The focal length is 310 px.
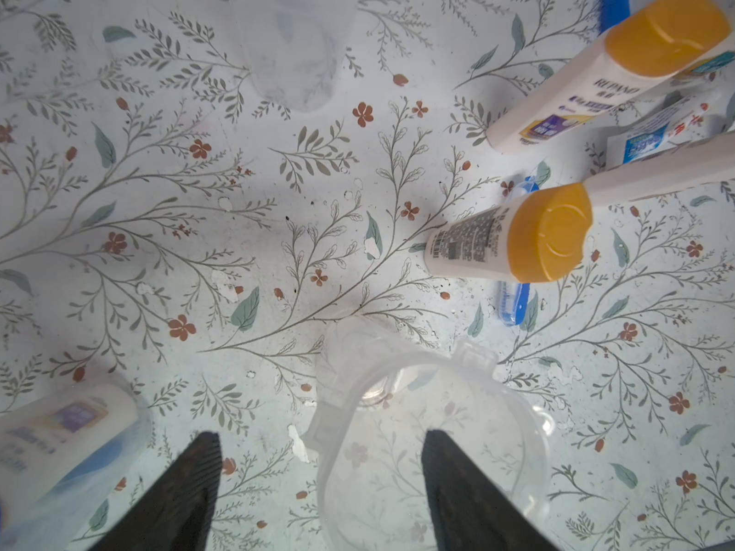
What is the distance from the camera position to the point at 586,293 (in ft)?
0.895

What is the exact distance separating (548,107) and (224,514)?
0.806 ft

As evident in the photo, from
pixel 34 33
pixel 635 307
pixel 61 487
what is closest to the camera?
pixel 61 487

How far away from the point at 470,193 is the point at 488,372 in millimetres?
132

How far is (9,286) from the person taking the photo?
0.193 m

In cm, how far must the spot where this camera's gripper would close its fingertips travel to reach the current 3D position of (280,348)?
14.6

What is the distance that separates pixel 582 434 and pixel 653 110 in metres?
0.254

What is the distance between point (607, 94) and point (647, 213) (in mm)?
144

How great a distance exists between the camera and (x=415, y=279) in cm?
24.8

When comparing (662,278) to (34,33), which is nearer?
(34,33)

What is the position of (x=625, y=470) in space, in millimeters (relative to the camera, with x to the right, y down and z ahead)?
(209, 149, 282)

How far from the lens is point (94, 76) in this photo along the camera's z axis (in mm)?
202

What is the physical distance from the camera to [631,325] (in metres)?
0.281

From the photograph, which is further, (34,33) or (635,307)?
(635,307)

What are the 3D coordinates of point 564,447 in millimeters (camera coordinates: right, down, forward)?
(157, 130, 272)

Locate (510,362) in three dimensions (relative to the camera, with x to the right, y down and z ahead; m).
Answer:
(0.111, 0.065, 0.262)

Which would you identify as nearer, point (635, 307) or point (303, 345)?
point (303, 345)

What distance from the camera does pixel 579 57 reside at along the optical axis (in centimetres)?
17.9

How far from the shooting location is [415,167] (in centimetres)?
24.7

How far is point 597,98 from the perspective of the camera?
0.189m

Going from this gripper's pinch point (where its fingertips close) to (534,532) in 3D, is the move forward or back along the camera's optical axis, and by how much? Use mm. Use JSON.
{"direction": "back", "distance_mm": 34}

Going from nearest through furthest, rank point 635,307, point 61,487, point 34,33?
point 61,487 < point 34,33 < point 635,307

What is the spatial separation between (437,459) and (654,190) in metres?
0.246

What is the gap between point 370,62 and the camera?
23.9 cm

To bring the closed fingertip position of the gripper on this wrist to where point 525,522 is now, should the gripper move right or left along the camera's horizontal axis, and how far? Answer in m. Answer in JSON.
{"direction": "right", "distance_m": 0.042}

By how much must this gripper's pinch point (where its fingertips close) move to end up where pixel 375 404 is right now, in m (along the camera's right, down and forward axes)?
(0.017, 0.044, 0.147)

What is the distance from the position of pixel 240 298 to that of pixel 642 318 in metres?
0.325
